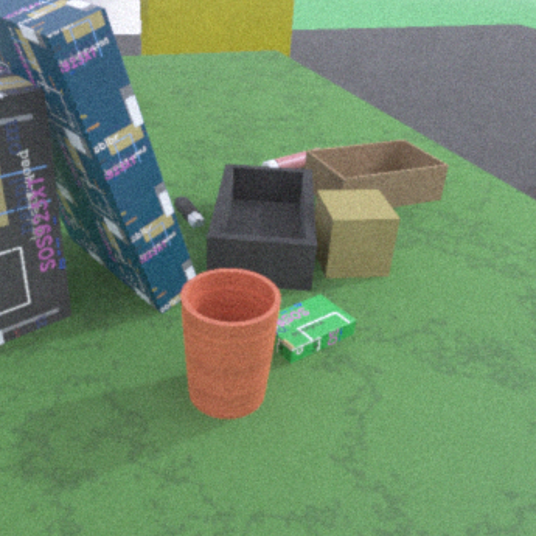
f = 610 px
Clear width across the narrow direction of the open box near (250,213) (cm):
7.1
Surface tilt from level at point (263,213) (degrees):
0
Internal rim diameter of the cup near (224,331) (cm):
5.3
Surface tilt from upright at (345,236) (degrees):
0
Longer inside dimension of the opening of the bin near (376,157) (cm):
12.5
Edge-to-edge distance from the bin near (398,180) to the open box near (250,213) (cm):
2.3
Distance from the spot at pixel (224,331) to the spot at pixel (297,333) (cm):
10.8
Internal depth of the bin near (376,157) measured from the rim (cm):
3.9
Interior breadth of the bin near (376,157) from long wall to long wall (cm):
7.6
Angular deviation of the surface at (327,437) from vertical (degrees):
90
